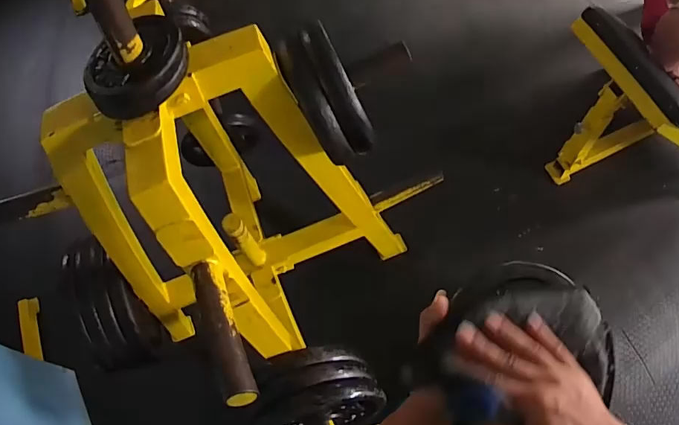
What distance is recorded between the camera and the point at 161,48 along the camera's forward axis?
54.8cm

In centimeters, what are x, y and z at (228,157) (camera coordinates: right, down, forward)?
(-30.2, -13.5, 120.3)

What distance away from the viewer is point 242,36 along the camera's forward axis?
0.617 m

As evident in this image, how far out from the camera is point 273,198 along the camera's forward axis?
171.5 cm

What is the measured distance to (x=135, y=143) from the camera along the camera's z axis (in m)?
0.550

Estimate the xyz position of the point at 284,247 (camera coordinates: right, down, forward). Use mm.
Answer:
(-146, 92, 1201)

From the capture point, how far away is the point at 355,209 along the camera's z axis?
1132 millimetres

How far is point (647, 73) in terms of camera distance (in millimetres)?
946

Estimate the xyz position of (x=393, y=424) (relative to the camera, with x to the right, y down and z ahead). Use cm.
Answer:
(3.6, 19.4, 38.8)

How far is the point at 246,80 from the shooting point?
64.5cm

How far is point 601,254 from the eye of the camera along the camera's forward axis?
54.88 inches

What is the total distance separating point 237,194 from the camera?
50.10 inches
